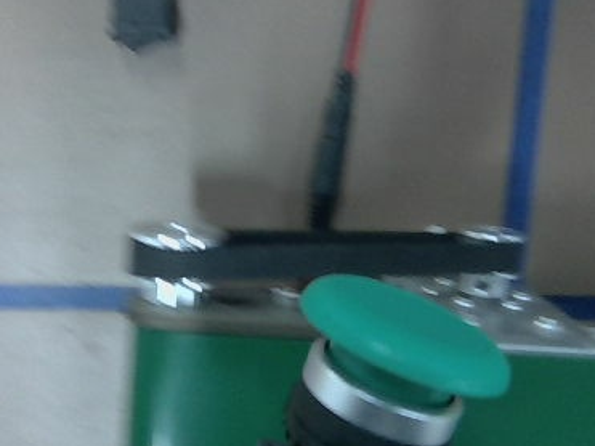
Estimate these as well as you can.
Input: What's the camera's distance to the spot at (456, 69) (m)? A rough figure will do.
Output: Around 0.26 meters.
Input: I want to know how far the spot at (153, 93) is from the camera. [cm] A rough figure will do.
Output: The depth is 25 centimeters.
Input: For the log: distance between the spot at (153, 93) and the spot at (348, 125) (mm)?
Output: They're about 68 millimeters apart.
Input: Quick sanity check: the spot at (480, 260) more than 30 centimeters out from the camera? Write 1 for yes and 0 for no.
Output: 0
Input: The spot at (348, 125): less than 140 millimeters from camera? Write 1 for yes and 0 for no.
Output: 0
